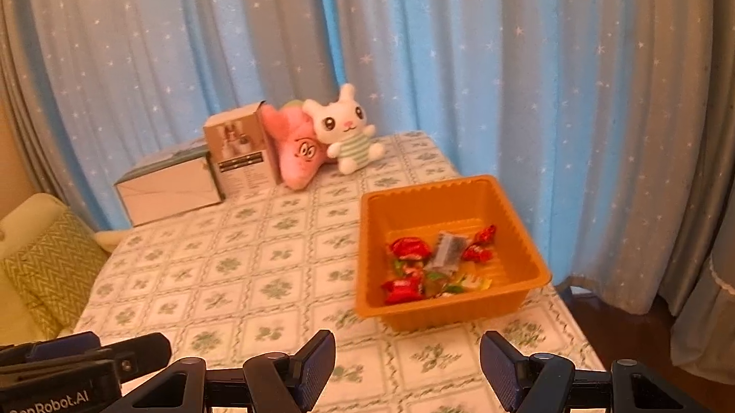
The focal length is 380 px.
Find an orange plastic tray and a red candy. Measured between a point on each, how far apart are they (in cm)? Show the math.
Orange plastic tray: pixel (464, 205), depth ≈ 62.0 cm
Red candy: pixel (407, 247), depth ≈ 54.0 cm
Gap across the image ≈ 11.5 cm
Depth gap = 62.0 − 54.0 = 8.0 cm
Distance = √(gap across the image² + depth gap²) = √(11.5² + 8.0²) = 14.0 cm
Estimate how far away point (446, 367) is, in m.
0.406
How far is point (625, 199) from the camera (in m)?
1.125
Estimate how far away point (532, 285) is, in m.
0.395
